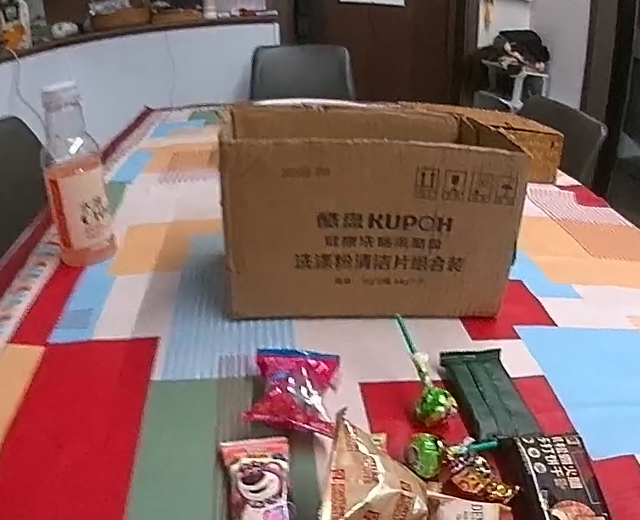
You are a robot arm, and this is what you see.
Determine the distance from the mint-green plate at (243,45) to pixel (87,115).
The camera can't see the mint-green plate from here.

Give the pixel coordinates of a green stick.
(429,396)

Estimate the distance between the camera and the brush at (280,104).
I can't answer that: there isn't a brush in the photo.

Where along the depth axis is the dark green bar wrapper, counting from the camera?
As far as I can tell, the dark green bar wrapper is 342 mm from the camera.

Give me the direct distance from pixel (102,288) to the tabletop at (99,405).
The vector from pixel (102,288) to the tabletop at (99,405) has a length of 175 mm.

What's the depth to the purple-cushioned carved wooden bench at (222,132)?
The camera can't see the purple-cushioned carved wooden bench from here.

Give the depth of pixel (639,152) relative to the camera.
In camera coordinates, pixel (639,152) has a depth of 1822 mm.

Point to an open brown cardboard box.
(374,219)

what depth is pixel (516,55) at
Pixel (516,55) has a depth from the camera of 2267 mm.

